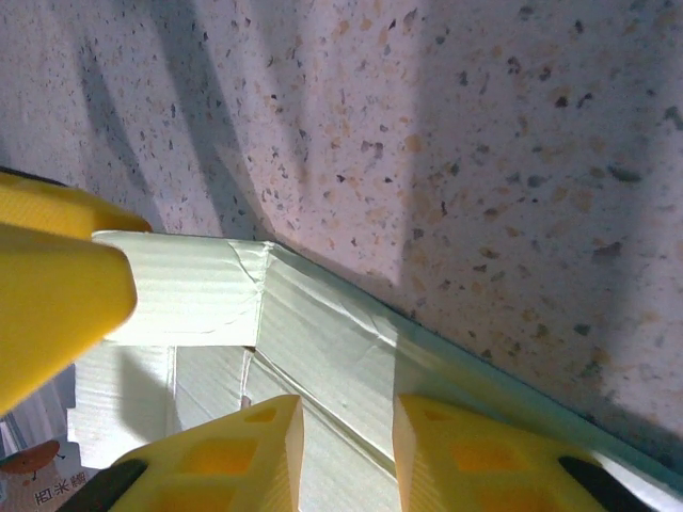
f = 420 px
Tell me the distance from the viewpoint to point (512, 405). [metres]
0.077 meters
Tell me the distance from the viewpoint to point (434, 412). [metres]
0.080 meters
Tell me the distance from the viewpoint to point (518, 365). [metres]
0.076 meters
